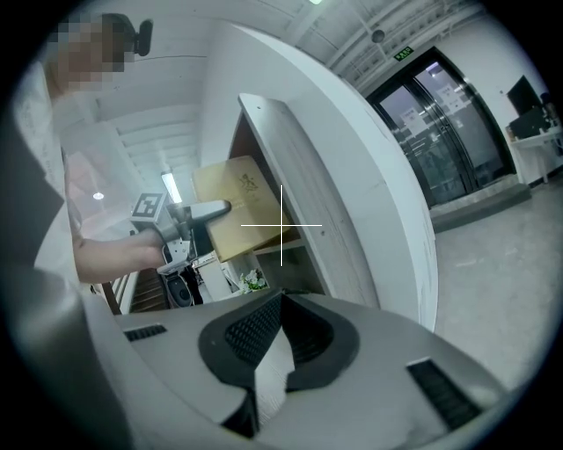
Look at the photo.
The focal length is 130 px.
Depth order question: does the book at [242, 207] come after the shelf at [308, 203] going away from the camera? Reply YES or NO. YES.
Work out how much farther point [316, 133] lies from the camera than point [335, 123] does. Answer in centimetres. About 4.1 cm.
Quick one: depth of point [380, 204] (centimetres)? About 21.0 cm.
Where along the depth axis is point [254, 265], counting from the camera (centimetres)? About 89.2 cm.
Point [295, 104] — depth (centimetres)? About 27.2 cm.
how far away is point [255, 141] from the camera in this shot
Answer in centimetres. About 31.0 cm.
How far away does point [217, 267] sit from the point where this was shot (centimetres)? About 184.1 cm.
